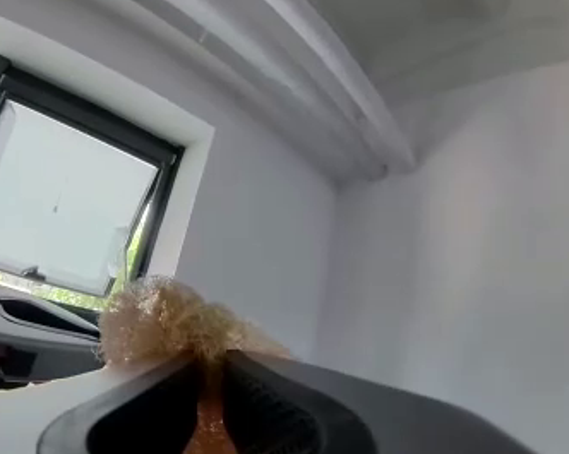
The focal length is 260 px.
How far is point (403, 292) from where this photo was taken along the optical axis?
1.300 m

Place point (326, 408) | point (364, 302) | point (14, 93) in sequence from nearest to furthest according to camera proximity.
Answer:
point (326, 408), point (14, 93), point (364, 302)

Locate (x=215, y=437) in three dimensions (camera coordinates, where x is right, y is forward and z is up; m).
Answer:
(-0.026, 0.096, -0.097)

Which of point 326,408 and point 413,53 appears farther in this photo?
point 413,53

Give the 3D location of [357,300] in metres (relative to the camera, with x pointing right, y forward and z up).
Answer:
(0.411, 1.446, -0.402)

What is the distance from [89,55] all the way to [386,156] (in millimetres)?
1534

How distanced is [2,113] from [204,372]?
4.306ft

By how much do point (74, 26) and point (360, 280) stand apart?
173.3 centimetres

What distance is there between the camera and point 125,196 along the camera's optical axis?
106.0cm

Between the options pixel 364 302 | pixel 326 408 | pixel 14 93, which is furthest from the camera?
pixel 364 302

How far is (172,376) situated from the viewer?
7.7 centimetres

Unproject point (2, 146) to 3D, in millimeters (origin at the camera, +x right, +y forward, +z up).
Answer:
(-1112, 625, 347)

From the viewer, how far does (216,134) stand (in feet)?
3.373

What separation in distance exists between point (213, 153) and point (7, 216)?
0.948 metres

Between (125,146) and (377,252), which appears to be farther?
(377,252)

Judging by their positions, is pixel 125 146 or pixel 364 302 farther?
pixel 364 302

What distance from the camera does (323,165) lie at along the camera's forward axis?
1645 millimetres

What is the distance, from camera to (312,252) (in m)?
1.584

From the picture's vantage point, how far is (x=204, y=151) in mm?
1000

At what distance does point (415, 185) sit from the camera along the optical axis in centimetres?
140.3

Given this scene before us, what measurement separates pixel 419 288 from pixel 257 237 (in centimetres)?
82.7

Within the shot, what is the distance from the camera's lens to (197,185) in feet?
3.110

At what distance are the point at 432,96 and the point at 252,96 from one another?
1087mm
